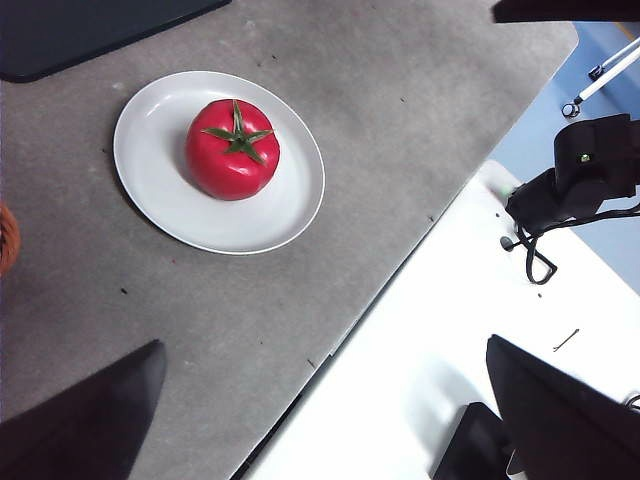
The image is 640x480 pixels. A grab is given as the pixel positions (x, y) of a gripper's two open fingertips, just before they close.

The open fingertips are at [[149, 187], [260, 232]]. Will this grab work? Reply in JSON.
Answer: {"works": false, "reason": "misses"}

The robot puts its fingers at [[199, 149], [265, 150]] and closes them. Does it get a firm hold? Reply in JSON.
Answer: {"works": false, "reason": "too_narrow"}

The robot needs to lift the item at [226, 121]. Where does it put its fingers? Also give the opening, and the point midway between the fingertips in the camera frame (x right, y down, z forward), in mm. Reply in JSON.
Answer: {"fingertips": [[181, 125], [282, 174]], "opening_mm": 90, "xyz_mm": [-78, -75, 379]}

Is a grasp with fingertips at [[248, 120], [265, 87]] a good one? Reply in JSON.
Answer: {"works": true}

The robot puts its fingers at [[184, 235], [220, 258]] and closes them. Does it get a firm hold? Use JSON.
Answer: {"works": false, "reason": "too_narrow"}

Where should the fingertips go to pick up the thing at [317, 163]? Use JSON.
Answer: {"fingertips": [[196, 265], [208, 229]]}

